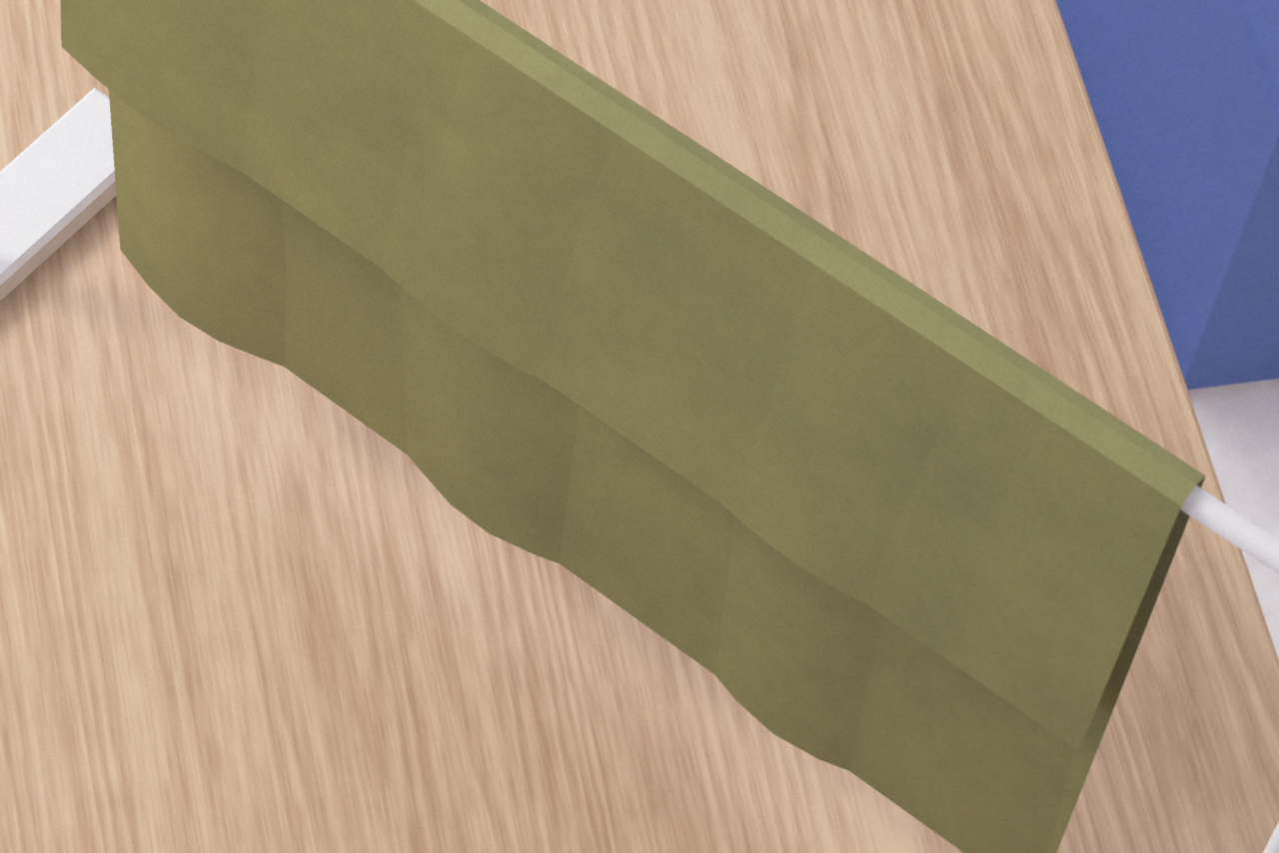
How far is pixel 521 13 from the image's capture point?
51.35 inches

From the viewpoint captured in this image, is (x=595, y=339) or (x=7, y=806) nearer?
(x=595, y=339)

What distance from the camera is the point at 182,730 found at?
1.142m

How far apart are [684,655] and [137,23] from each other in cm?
27.4

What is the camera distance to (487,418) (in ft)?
3.549

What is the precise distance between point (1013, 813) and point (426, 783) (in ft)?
0.615

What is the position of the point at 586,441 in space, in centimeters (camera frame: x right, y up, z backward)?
(-1.5, -0.4, -106.4)

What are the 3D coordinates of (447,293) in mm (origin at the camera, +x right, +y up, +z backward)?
(-51, 35, -1014)

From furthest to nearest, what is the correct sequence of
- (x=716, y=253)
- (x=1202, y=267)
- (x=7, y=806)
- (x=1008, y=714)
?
1. (x=1202, y=267)
2. (x=7, y=806)
3. (x=1008, y=714)
4. (x=716, y=253)

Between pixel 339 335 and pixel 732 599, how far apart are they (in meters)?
0.143

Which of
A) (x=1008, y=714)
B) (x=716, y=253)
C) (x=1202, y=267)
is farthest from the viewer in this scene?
(x=1202, y=267)

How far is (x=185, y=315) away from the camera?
115.7 centimetres

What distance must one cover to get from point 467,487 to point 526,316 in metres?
0.129

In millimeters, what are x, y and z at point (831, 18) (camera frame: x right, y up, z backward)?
(66, 140, -1316)

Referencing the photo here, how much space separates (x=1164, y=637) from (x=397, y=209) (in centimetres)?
31.7

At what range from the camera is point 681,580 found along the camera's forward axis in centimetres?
108.3

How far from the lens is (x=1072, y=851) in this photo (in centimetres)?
114.8

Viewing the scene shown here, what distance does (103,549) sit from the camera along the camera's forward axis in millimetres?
1173

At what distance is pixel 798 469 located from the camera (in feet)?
3.169

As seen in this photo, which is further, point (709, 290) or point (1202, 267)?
point (1202, 267)

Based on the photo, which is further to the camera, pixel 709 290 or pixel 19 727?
pixel 19 727

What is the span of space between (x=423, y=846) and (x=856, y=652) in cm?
16.1

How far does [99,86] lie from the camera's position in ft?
4.167
